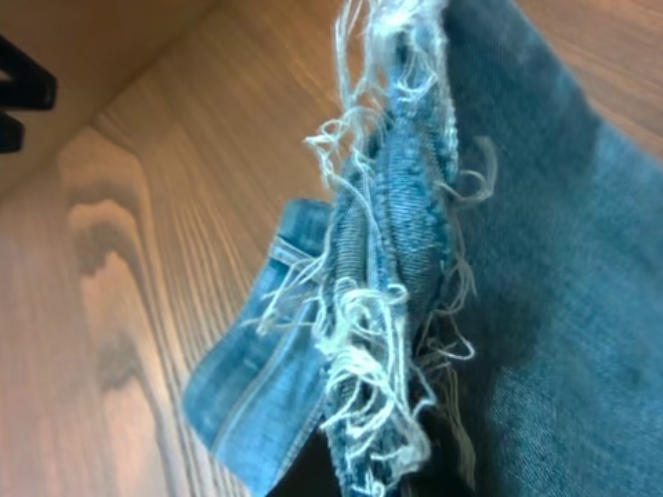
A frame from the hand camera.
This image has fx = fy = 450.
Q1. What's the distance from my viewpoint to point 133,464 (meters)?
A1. Roughly 0.317 meters.

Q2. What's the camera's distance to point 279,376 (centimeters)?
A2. 24.1 centimeters.

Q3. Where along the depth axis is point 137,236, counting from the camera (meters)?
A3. 0.411 meters from the camera.

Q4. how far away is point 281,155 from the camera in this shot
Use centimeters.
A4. Depth: 36.8 centimeters.

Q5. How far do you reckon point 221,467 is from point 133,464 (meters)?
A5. Around 0.076 meters.

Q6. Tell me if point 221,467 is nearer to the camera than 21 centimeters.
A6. No

